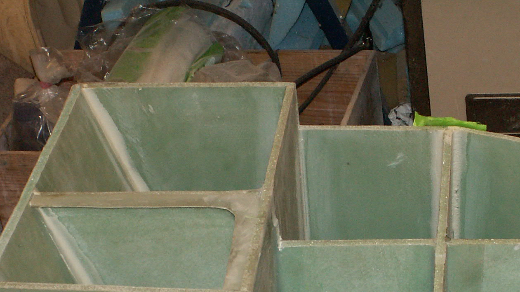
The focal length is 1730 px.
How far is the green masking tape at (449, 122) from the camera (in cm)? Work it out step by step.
Edges: (414, 119), (486, 126)
Physical size ~ 8.6 cm
Size in the image = sqrt((486 - 414)**2 + (126 - 119)**2) = 72 px
Depth = focal length * physical size / size in the image = 1730 * 8.6 / 72 = 206.6 cm
